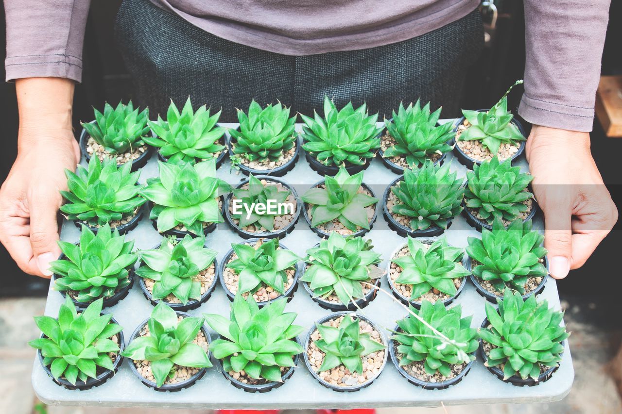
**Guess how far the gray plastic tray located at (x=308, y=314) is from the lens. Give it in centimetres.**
Estimated at 76.2 centimetres.

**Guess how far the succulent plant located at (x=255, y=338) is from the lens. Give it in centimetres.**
Estimated at 69.5 centimetres.

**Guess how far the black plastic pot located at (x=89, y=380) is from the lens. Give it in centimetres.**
Estimated at 70.9 centimetres.

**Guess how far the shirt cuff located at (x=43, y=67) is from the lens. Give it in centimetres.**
Estimated at 83.6 centimetres.

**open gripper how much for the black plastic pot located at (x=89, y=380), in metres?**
roughly 0.062 metres

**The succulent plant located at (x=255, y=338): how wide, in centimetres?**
8.2 centimetres, roughly.

